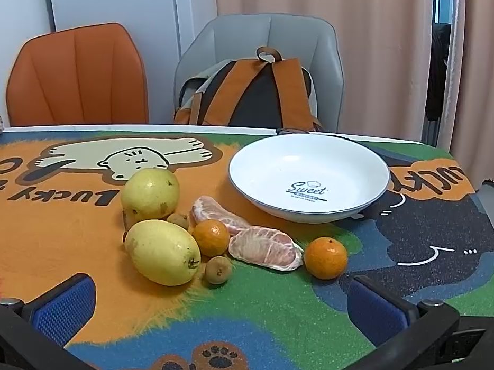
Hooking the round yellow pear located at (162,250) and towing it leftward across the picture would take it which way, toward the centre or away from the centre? away from the centre
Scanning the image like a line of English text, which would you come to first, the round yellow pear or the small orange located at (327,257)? the round yellow pear
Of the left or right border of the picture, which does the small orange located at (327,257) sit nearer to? right
